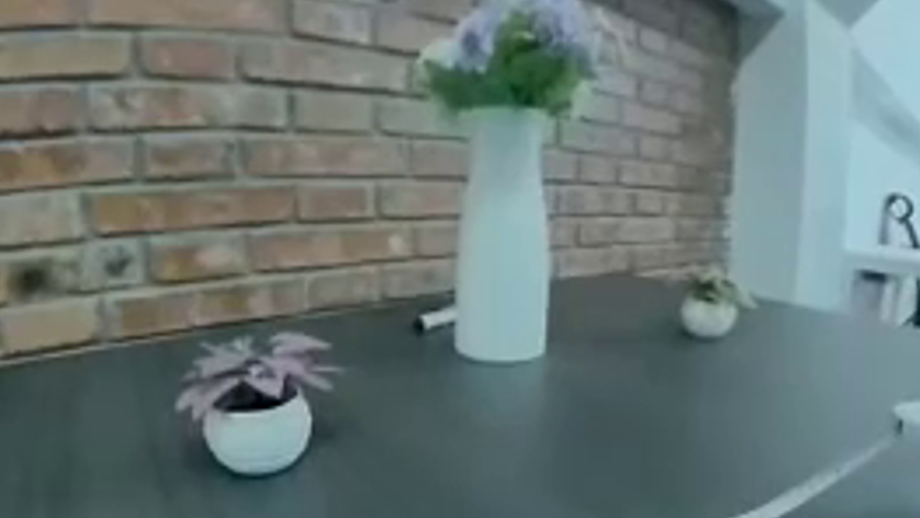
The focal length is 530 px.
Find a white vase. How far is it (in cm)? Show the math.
Position in the image: (505, 208)
Edge pixels: (460, 236), (547, 236)
Size in pixels = 547 - 460 = 87 px
Real size ≈ 8.3 cm
Depth = focal length · real size / size in pixels = 530 · 8.3 / 87 = 50.6 cm
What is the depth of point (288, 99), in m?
0.610
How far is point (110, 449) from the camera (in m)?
0.318
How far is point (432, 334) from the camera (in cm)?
59.0
